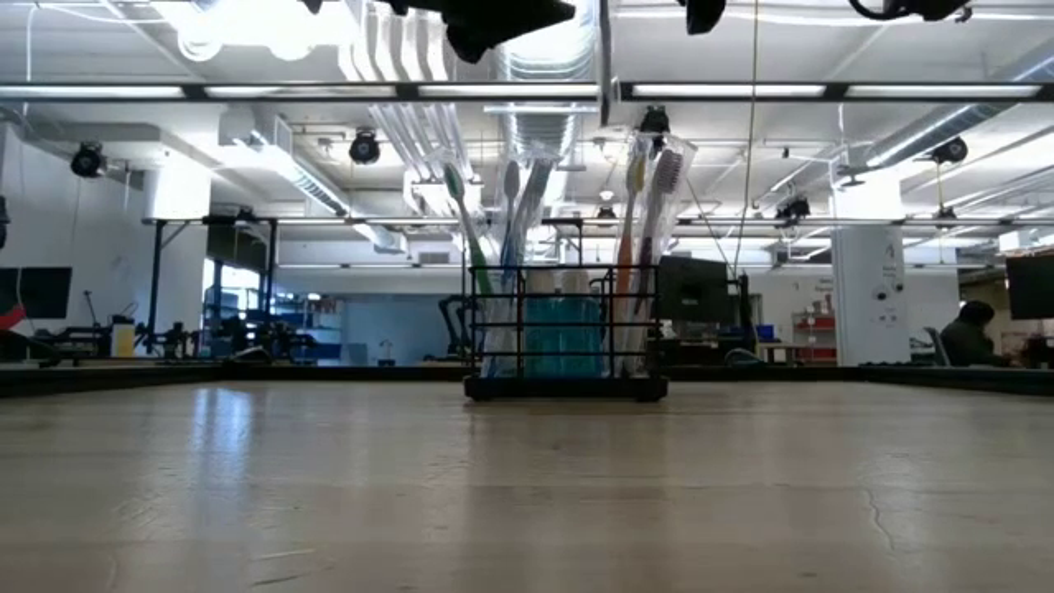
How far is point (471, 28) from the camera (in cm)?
46.6
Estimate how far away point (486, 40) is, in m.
0.464
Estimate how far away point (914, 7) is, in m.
0.389
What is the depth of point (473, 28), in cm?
46.6
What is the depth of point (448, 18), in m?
0.440
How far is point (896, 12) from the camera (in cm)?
36.4
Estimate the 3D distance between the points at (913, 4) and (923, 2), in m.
0.006
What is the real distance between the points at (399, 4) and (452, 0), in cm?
4.3
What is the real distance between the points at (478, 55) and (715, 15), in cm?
20.7
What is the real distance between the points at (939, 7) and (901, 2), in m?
0.053
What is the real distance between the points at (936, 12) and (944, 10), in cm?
0.5
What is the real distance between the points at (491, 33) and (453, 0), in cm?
3.9
